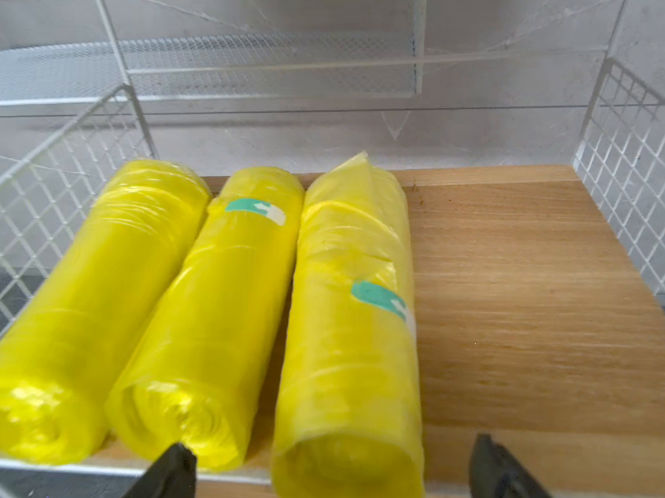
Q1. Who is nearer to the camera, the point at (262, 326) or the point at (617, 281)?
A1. The point at (262, 326), by the look of it.

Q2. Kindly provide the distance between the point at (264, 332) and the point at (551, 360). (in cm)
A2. Just about 11.8 centimetres.

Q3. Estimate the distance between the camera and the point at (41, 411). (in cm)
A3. It's about 13.5 centimetres away.

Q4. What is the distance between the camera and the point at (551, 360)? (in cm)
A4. Maybe 16.7 centimetres.

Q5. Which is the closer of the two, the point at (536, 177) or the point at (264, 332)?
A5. The point at (264, 332) is in front.

